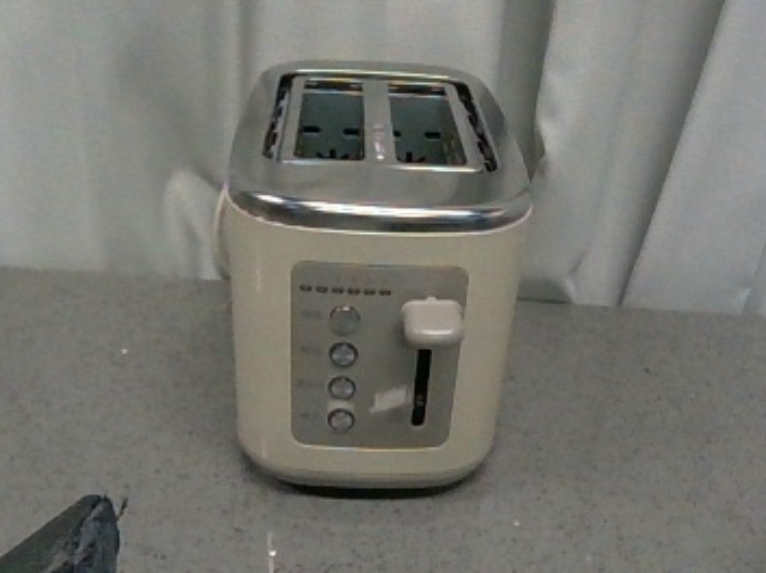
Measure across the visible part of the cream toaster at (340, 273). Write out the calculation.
True size: about 14.6 cm
Edges: (225, 266), (518, 285)
Size in the image = sqrt((518 - 225)^2 + (285 - 266)^2) = 294 px
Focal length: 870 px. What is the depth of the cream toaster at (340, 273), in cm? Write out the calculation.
Distance from the camera = focal length * true size / size in the image = 870 * 14.6 / 294 = 43.2 cm
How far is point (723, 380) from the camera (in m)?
0.634
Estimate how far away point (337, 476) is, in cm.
47.9
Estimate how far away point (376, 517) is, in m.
0.489
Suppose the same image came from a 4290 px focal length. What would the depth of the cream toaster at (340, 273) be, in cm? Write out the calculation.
Distance from the camera = focal length * true size / size in the image = 4290 * 14.6 / 294 = 213.0 cm
